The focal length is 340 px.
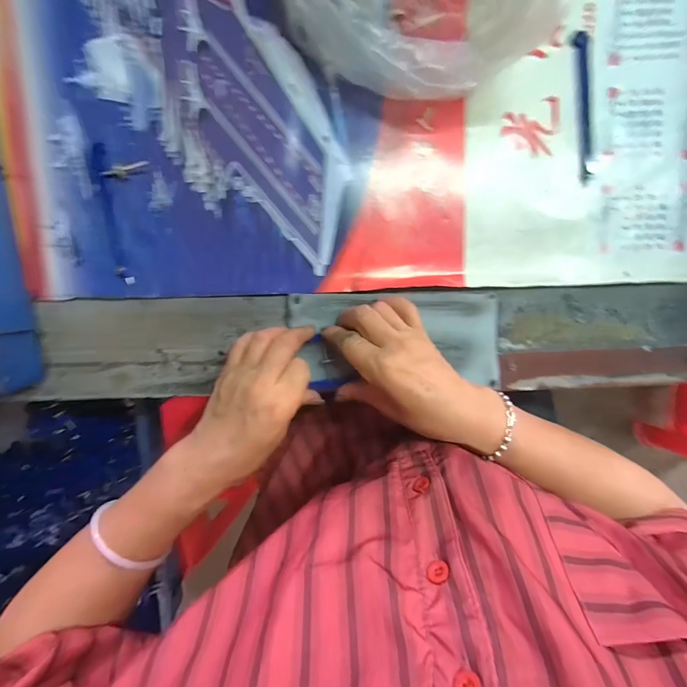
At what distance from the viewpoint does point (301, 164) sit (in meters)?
0.32

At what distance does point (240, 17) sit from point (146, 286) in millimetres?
256

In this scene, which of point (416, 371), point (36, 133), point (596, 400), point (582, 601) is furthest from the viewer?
point (596, 400)

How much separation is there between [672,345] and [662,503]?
14.9 centimetres

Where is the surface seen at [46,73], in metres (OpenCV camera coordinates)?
(-0.269, -0.245, 0.309)

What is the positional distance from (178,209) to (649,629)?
1.424 feet

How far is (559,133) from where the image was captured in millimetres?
307

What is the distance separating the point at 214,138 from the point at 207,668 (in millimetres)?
387

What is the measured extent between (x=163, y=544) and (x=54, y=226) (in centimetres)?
30.5

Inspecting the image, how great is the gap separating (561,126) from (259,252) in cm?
29.9

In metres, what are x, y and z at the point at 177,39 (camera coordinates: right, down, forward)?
(-0.148, -0.272, 0.305)

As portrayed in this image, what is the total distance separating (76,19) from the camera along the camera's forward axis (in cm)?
30.3

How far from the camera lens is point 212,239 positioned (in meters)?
0.33

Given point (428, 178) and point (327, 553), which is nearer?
point (327, 553)

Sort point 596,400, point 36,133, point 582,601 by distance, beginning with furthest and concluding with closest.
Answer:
point 596,400, point 36,133, point 582,601

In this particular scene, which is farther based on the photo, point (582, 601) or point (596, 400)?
point (596, 400)

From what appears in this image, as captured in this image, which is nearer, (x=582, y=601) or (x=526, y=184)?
(x=582, y=601)

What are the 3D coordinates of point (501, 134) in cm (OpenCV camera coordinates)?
(14.5, -19.2, 31.3)

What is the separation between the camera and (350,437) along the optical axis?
400 millimetres

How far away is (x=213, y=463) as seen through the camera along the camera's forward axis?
0.26 m

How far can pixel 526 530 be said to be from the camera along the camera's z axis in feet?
0.66

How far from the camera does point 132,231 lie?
328 millimetres

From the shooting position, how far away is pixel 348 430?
16.35 inches
